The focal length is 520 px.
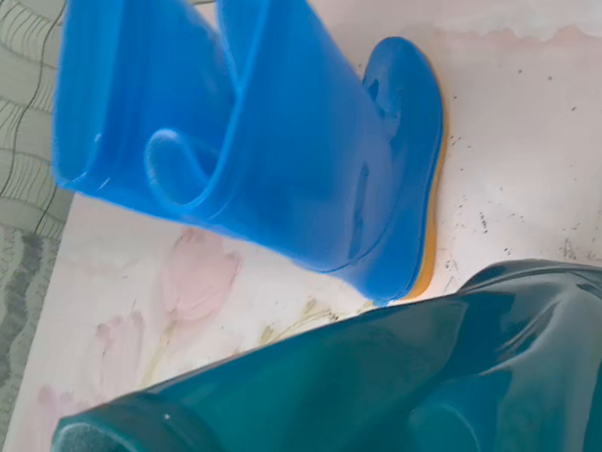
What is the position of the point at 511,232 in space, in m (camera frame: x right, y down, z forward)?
(0.188, 0.004, 0.435)

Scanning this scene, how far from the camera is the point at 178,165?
11.20 inches

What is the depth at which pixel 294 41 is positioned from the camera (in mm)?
280

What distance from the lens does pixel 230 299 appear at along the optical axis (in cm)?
60.5

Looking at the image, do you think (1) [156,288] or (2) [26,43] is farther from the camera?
(2) [26,43]

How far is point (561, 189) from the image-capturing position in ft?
1.38

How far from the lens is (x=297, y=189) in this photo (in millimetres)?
292

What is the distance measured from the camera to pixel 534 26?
0.48 m

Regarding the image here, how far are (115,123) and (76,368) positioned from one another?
475 mm

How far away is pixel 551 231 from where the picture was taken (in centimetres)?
41.4

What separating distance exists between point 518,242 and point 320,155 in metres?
0.22

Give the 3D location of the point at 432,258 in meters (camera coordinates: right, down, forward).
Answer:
(0.122, 0.027, 0.469)

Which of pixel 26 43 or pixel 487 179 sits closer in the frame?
pixel 487 179

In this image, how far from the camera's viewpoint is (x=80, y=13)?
36.4 centimetres

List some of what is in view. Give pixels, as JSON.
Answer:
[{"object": "glossy teal rubber boot", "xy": [526, 391]}]

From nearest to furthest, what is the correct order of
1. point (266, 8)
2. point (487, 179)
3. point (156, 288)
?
1. point (266, 8)
2. point (487, 179)
3. point (156, 288)

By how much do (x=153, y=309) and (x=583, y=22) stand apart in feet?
1.81

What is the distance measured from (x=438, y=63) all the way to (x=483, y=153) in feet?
0.38
